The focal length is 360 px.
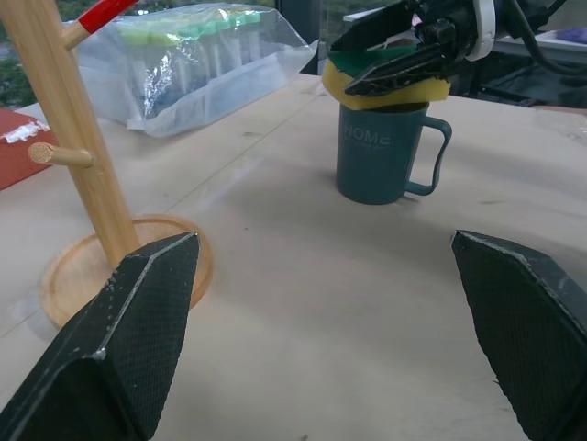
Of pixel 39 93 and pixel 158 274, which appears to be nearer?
pixel 158 274

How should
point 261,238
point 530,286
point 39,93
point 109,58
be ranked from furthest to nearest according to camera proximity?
point 109,58
point 261,238
point 39,93
point 530,286

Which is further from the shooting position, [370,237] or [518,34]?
[370,237]

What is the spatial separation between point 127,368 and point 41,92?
7.46 inches

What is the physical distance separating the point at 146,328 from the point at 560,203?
409 mm

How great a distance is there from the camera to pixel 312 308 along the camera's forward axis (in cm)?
25.2

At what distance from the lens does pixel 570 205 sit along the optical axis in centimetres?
34.8

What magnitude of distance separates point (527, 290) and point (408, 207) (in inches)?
11.48

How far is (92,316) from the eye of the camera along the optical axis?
0.061 m

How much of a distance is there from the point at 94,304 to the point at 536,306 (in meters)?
0.080

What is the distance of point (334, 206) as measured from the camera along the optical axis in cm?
35.3

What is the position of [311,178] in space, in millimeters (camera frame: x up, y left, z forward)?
(45, -21, 395)

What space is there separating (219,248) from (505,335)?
25.1 cm

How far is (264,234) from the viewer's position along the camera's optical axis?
31.8 centimetres

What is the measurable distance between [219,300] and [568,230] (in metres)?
0.309

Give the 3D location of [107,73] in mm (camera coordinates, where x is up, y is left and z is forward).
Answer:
(183, 230, 449)

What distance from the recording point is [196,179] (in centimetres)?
39.4

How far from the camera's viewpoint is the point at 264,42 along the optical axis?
1.915 ft

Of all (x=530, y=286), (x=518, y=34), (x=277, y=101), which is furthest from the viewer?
(x=277, y=101)

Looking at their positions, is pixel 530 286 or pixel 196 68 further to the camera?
pixel 196 68

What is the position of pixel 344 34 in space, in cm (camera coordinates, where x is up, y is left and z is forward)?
(15.8, -4.4, 30.6)

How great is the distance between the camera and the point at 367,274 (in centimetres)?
27.8

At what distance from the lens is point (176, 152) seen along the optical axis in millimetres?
443
